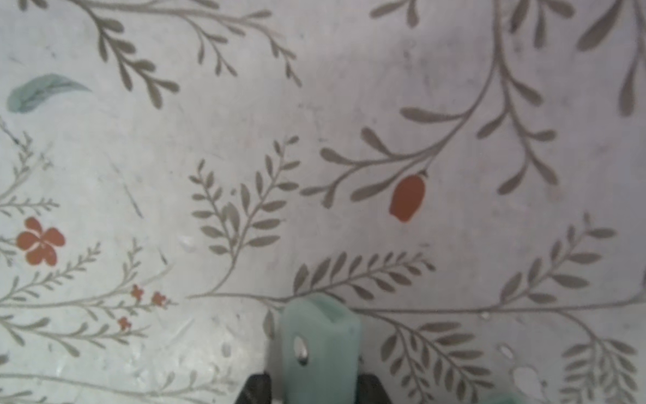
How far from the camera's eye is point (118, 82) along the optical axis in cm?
9.4

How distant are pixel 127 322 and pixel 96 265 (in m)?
0.018

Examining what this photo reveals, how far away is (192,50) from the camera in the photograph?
0.090 meters

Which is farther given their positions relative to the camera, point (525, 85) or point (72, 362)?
point (72, 362)

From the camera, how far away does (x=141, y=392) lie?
0.109 m

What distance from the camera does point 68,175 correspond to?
0.100 m

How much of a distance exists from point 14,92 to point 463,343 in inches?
5.33

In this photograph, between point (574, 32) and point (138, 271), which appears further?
point (138, 271)

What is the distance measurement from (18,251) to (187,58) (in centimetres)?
7.4

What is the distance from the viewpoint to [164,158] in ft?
0.315

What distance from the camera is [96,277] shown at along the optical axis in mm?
104

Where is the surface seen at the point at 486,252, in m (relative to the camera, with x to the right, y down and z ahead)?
(0.040, 0.011, 0.092)

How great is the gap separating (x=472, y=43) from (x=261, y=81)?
5.0 centimetres

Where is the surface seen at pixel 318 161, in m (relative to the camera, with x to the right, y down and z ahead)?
(-0.001, -0.010, 0.092)

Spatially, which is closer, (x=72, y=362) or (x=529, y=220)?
(x=529, y=220)

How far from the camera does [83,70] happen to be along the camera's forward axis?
0.309 feet

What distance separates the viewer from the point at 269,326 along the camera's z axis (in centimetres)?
10.1

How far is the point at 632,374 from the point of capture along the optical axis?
9.3 cm

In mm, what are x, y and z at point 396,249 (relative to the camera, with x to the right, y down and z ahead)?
(18, 11, 94)
